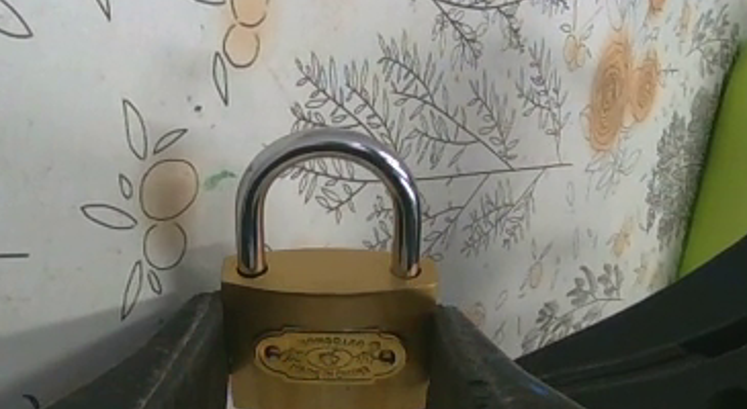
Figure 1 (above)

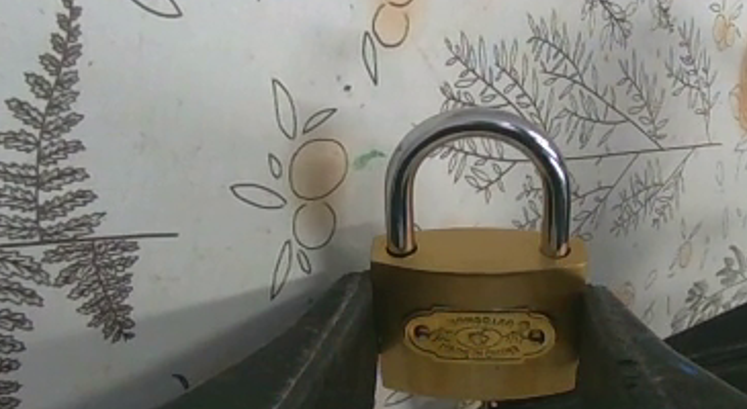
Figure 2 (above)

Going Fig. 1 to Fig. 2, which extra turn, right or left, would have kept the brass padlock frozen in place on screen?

Right.

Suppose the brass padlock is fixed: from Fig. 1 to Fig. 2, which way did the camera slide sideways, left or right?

Left.

